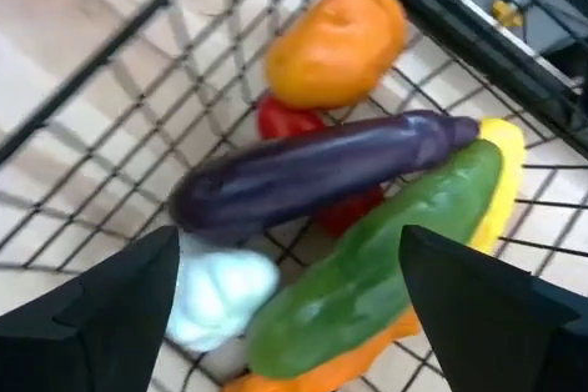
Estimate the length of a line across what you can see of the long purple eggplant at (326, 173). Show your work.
Actual size ≈ 3.5 cm
Opposite edges: (310, 134), (337, 200)
Apparent size = √((337 − 310)² + (200 − 134)²) = 71 px
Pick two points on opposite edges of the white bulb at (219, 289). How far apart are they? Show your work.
Actual size ≈ 5.5 cm
Opposite edges: (203, 353), (231, 248)
Apparent size = √((231 − 203)² + (353 − 248)²) = 109 px
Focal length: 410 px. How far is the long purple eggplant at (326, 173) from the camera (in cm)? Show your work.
Distance = focal length × actual size ÷ apparent size = 410 × 3.5 ÷ 71 = 20.2 cm
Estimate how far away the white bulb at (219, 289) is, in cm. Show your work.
Distance = focal length × actual size ÷ apparent size = 410 × 5.5 ÷ 109 = 20.7 cm
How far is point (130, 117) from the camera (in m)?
0.252
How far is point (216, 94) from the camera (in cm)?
26.1
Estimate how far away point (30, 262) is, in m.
0.232
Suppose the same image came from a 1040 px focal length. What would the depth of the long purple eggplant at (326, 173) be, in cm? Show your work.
Distance = focal length × actual size ÷ apparent size = 1040 × 3.5 ÷ 71 = 51.3 cm
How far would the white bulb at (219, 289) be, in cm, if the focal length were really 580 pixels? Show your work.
Distance = focal length × actual size ÷ apparent size = 580 × 5.5 ÷ 109 = 29.3 cm
